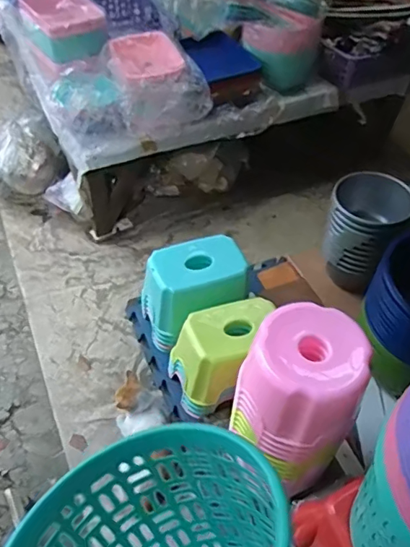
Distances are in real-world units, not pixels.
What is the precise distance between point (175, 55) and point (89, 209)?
62.5 cm

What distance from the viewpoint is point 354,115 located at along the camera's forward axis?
2.24 m

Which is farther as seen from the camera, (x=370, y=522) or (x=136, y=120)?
(x=136, y=120)

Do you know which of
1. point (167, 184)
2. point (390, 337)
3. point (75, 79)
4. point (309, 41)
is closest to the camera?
point (390, 337)

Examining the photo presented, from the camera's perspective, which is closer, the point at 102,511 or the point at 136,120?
the point at 102,511

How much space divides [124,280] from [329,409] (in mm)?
1320

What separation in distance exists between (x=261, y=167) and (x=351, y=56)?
0.56 m

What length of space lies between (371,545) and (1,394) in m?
1.35

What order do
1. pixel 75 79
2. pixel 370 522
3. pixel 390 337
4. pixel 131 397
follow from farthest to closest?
1. pixel 75 79
2. pixel 131 397
3. pixel 390 337
4. pixel 370 522

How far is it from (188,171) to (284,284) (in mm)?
881

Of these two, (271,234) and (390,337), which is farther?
(271,234)

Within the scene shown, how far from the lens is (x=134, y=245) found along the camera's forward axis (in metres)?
2.04

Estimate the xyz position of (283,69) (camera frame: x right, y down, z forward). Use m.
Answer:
(0.279, -0.722, 1.858)

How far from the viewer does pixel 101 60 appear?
1.73m

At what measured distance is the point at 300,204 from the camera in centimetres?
218.9

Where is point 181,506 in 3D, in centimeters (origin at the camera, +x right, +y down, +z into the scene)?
(-2.5, 25.1, 52.4)

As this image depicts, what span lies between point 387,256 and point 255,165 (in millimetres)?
1257

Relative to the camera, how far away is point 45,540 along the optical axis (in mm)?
454

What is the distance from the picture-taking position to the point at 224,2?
1777 mm

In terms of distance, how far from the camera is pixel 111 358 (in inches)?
67.70

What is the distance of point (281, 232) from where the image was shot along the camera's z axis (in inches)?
83.98

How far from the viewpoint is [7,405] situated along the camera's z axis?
1.61 metres

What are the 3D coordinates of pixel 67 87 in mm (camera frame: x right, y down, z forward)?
(-446, -600, 1692)
